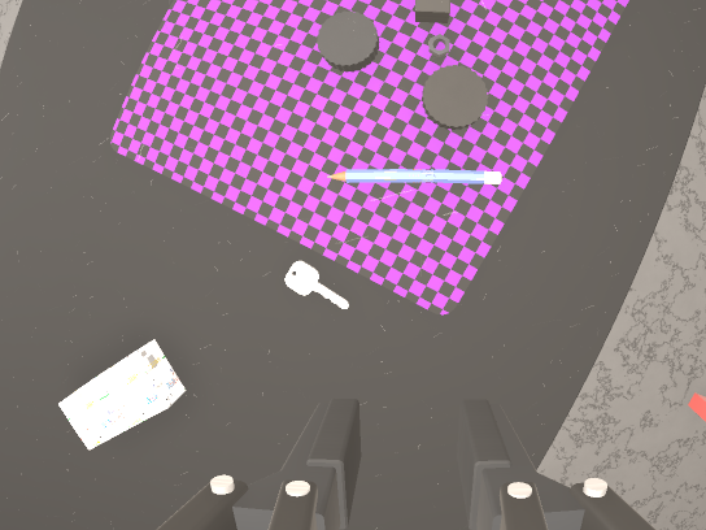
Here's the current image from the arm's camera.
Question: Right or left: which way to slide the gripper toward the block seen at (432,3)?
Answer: Right

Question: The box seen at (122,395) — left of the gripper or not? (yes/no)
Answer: Yes

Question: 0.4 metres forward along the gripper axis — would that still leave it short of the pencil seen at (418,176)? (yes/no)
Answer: No

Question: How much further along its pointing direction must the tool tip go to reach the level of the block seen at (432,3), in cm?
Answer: Approximately 23.4 centimetres

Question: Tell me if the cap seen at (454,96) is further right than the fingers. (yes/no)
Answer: Yes

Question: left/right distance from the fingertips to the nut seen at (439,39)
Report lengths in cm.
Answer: Right 2.3 centimetres

